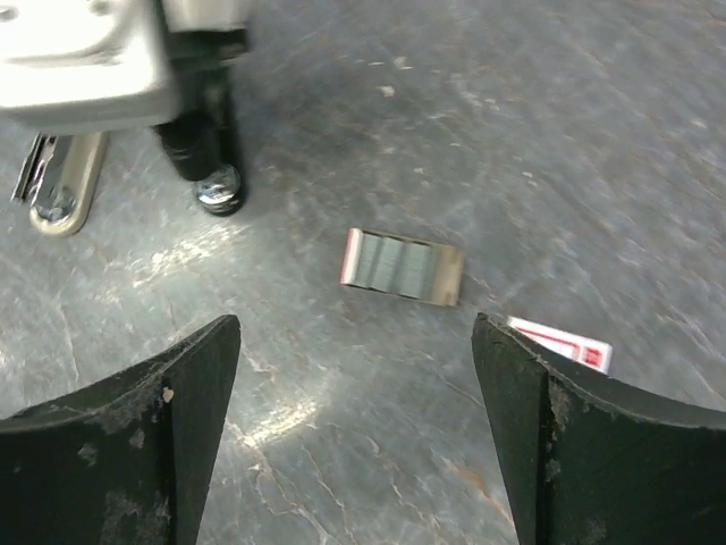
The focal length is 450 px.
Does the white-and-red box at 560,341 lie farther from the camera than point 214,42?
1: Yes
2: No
1
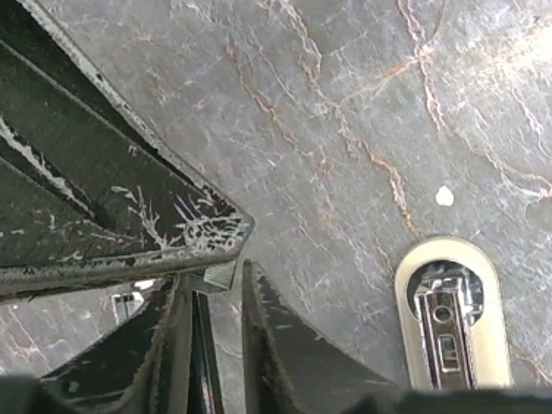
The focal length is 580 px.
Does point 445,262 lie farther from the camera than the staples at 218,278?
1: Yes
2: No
1
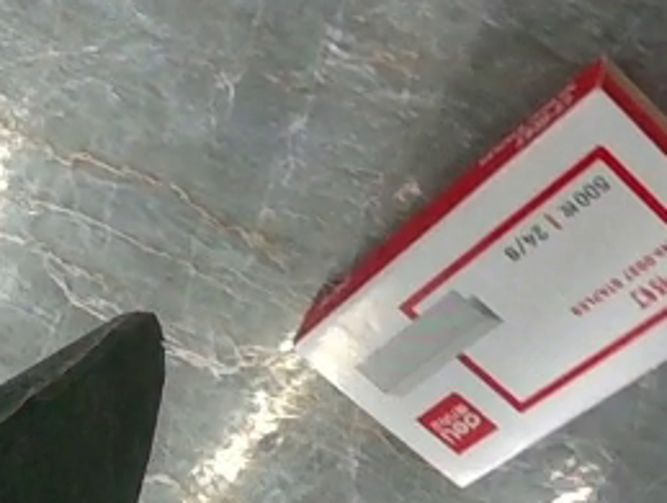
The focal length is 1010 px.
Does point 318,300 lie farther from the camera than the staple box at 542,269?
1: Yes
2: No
1
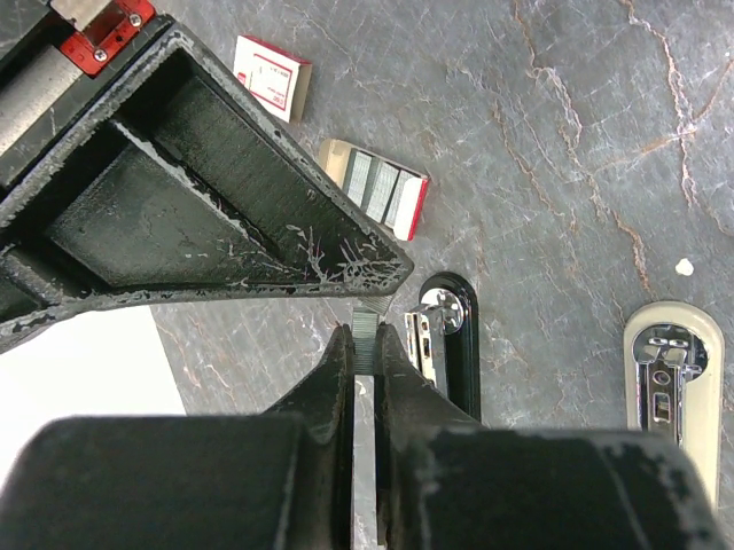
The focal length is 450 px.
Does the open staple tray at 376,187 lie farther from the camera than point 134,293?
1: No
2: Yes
2
